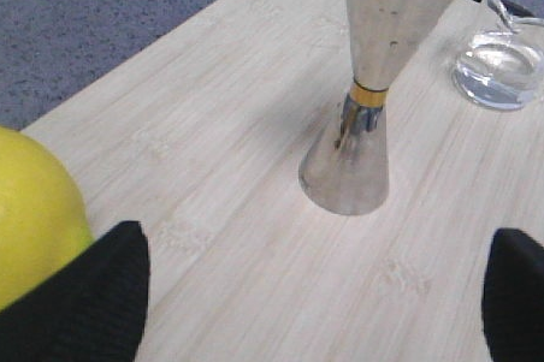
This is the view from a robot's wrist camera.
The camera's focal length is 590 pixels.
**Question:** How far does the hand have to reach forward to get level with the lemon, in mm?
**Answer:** 41

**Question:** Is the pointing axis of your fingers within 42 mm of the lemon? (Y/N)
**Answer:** N

